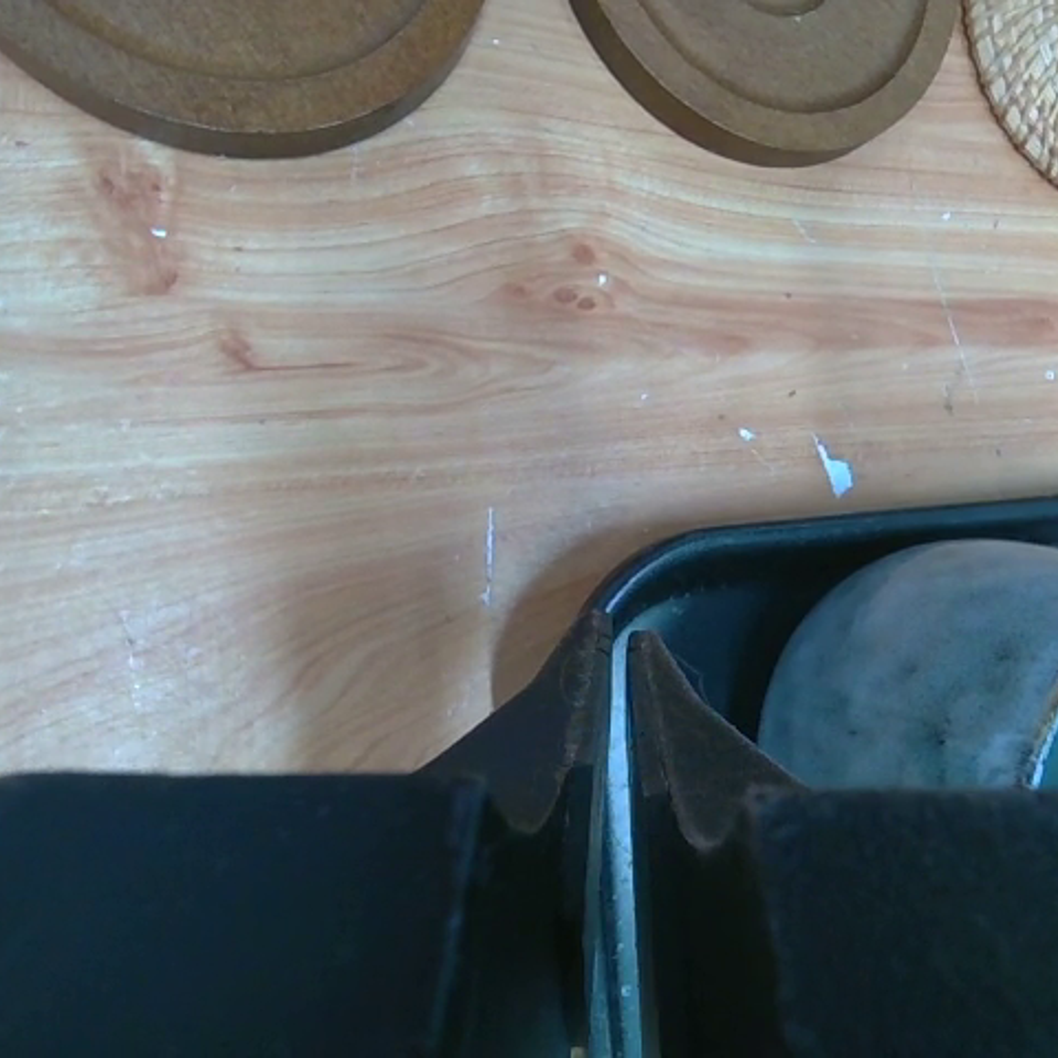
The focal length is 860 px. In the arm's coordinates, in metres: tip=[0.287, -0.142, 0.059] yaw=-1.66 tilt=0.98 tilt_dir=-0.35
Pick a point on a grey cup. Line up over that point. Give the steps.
Grey cup: pixel (1003, 662)
Going straight down, the gripper lands at: (540, 628)
Gap right in the picture ≈ 0.060 m
Gap up in the picture ≈ -0.003 m
Picture right, in the arm's axes = (cos(yaw), sin(yaw)) = (cos(-1.66), sin(-1.66)) = (-0.089, -0.996)
Picture up, in the arm's axes = (-sin(yaw), cos(yaw)) = (0.996, -0.089)
Move = gap right × picture right + gap up × picture up = 0.060 × (-0.089, -0.996) + (-0.003) × (0.996, -0.089) = (-0.008, -0.059) m
Goal = tip + move = (0.287, -0.142) + (-0.008, -0.059) = (0.279, -0.201) m
Distance to move = √((-0.008)² + (-0.059)²) = 0.060 m
Already lined up (within 0.02 m)? 0.060 ≥ 0.02, so no
